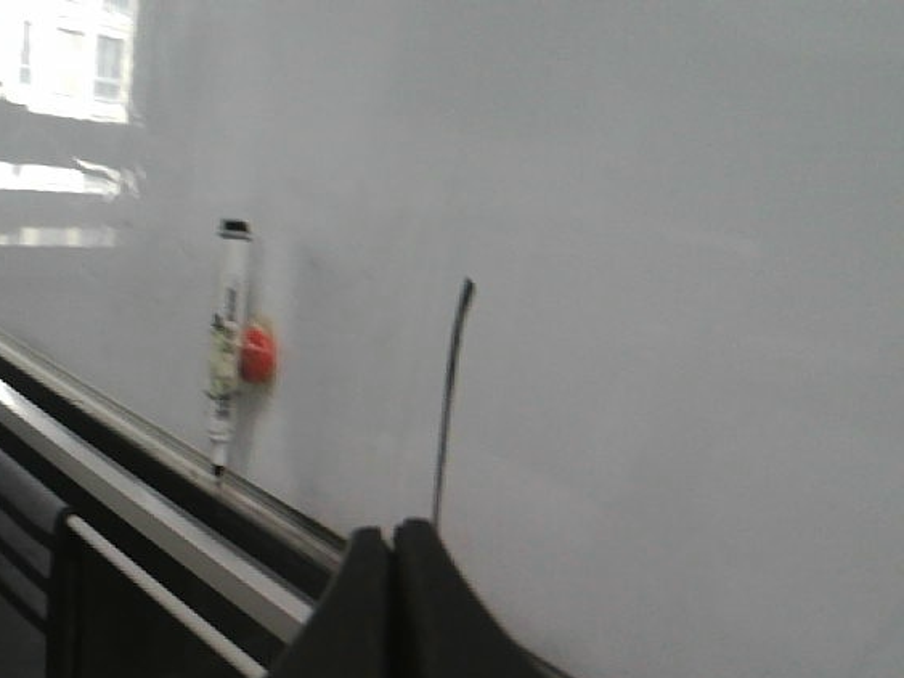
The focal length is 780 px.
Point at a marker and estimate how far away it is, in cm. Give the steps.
Pixel: (232, 293)
Opposite edges: (220, 473), (235, 221)
Apparent size = sqrt((235 - 220)^2 + (473 - 221)^2) = 252 px
True size ≈ 13.8 cm
Depth = focal length * true size / apparent size = 780 * 13.8 / 252 = 42.7 cm
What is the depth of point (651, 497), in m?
0.275
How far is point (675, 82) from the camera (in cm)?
25.6
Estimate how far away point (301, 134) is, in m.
0.378
